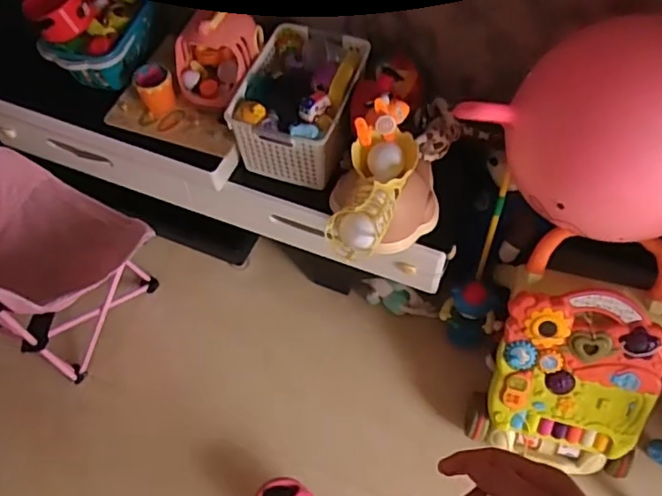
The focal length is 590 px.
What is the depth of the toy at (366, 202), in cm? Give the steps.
Edge pixels: (399, 130), (343, 255)
Actual size ≈ 23.6 cm
Size in pixels = √((399 - 343)² + (255 - 130)²) = 137 px
Depth = focal length · actual size / size in pixels = 590 · 23.6 / 137 = 101.6 cm
